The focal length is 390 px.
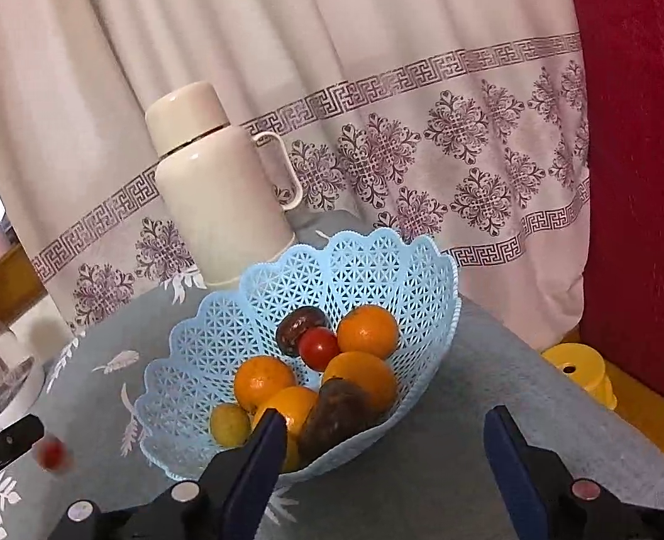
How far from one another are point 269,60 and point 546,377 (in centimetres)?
63.9

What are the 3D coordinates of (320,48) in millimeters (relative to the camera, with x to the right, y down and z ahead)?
(-28, -354, 548)

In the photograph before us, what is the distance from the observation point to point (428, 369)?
151mm

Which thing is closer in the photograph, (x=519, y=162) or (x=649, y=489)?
(x=649, y=489)

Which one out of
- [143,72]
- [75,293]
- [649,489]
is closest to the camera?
[649,489]

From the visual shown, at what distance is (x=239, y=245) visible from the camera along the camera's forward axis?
1.347 ft

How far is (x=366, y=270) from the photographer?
294 millimetres

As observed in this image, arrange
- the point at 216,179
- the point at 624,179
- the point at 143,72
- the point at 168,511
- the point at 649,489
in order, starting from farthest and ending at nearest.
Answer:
the point at 624,179 → the point at 143,72 → the point at 216,179 → the point at 649,489 → the point at 168,511

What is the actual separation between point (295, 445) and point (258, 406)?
0.054 m

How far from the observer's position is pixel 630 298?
778 millimetres

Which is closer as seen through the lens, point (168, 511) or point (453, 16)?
point (168, 511)

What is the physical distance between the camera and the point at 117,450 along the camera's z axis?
266 mm

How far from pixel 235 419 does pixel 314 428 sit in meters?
0.077

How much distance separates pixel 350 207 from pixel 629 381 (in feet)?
2.965

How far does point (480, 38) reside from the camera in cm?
64.6

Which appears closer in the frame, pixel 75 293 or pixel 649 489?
pixel 649 489

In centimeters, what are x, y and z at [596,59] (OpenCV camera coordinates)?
(61.6, -54.9, 68.5)

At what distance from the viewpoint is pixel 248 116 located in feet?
2.010

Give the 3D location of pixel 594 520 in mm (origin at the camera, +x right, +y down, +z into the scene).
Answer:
(51, 49, 51)

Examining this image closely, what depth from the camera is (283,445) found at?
11.0 centimetres

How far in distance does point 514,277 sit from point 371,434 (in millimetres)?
791

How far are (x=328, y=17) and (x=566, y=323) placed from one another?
963 millimetres

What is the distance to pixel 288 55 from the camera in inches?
23.22
